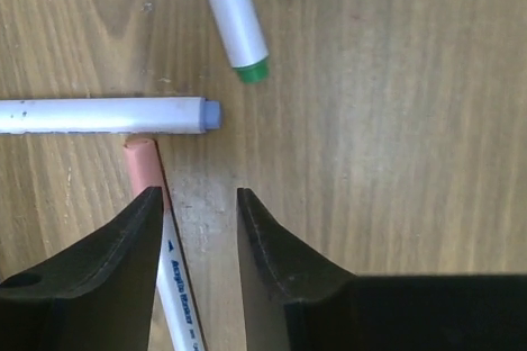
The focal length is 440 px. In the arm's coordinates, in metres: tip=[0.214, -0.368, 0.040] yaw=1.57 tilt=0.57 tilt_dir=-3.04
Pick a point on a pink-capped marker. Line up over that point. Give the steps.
Pink-capped marker: pixel (181, 315)
Where the gripper would land: (205, 171)
Offset right in the image ≈ -0.011 m
Offset up in the image ≈ -0.064 m
Image right, in the arm's axes = (cos(yaw), sin(yaw)) = (cos(1.57), sin(1.57)) = (0.001, 1.000)
Image up, in the arm's axes = (-sin(yaw), cos(yaw)) = (-1.000, 0.001)
Move = offset right · image right + offset up · image up = -0.011 · (0.001, 1.000) + (-0.064) · (-1.000, 0.001) = (0.064, -0.011) m
New position = tip + move = (0.214, -0.368) + (0.064, -0.011) = (0.278, -0.379) m
Distance to move = √(0.064² + (-0.011)²) = 0.065 m
Lined up before moving (within 0.02 m)? 0.065 ≥ 0.02, so no
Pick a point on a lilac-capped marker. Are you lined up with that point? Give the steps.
Lilac-capped marker: pixel (46, 116)
Where the gripper would land: (205, 171)
Offset right in the image ≈ -0.057 m
Offset up in the image ≈ 0.024 m
Image right, in the arm's axes = (cos(yaw), sin(yaw)) = (cos(1.57), sin(1.57)) = (0.001, 1.000)
Image up, in the arm's axes = (-sin(yaw), cos(yaw)) = (-1.000, 0.001)
Move = offset right · image right + offset up · image up = -0.057 · (0.001, 1.000) + 0.024 · (-1.000, 0.001) = (-0.024, -0.057) m
New position = tip + move = (0.214, -0.368) + (-0.024, -0.057) = (0.190, -0.425) m
Distance to move = √((-0.024)² + (-0.057)²) = 0.062 m
Lined up (within 0.02 m)? 0.062 ≥ 0.02, so no
